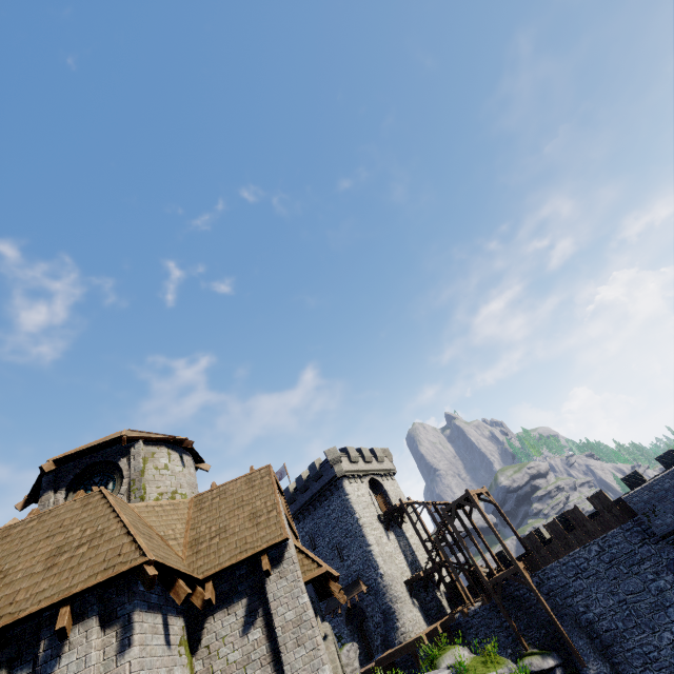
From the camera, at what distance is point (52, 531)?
857 centimetres

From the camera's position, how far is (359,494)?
116ft

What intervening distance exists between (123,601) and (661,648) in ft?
102

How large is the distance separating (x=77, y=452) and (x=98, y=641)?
7.96 meters

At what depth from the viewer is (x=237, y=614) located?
893cm

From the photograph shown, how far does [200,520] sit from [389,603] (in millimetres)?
25749

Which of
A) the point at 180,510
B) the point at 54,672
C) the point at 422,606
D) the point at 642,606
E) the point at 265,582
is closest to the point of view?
the point at 54,672

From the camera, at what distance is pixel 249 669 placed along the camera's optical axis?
27.0 feet

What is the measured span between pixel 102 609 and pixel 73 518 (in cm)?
316

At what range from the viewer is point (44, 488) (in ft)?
39.5

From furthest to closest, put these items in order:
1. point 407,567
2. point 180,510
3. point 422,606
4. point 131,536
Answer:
point 407,567 > point 422,606 > point 180,510 > point 131,536

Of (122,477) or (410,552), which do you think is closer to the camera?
(122,477)

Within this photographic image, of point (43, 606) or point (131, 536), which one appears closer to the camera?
point (43, 606)

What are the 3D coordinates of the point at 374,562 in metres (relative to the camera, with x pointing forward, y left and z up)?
(30.77, -3.41, -20.62)

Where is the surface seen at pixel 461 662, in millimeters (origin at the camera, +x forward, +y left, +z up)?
(12867, -4765, -12445)

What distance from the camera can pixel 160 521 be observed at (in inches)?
428

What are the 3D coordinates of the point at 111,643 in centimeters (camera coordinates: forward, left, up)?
(636, 426, -579)

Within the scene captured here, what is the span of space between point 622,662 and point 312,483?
26.8 metres

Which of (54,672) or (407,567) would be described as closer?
(54,672)

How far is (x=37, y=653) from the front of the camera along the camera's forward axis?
20.7ft

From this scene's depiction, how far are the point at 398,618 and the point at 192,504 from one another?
25.6 meters

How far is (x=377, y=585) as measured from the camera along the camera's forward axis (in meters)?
30.0

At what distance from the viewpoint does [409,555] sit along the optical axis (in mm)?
33625
